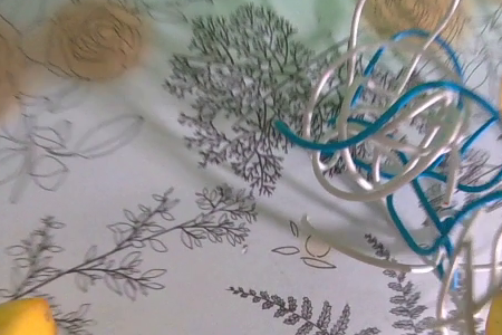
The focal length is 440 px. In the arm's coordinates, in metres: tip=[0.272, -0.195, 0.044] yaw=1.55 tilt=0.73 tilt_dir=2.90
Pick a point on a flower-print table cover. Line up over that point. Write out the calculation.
Flower-print table cover: at (140, 201)
Going straight down, the gripper lands at: (250, 307)
Error right in the image: about -0.031 m
Error up in the image: about 0.029 m
Image right, in the arm's axes = (cos(yaw), sin(yaw)) = (cos(1.55), sin(1.55)) = (0.021, 1.000)
Image up, in the arm's axes = (-sin(yaw), cos(yaw)) = (-1.000, 0.021)
Move = error right * image right + error up * image up = -0.031 * (0.021, 1.000) + 0.029 * (-1.000, 0.021) = (-0.030, -0.030) m
Goal = tip + move = (0.272, -0.195) + (-0.030, -0.030) = (0.242, -0.225) m
Length of the move = sqrt((-0.030)^2 + (-0.030)^2) = 0.042 m
Lined up already (within 0.02 m)? 0.042 >= 0.02, so no
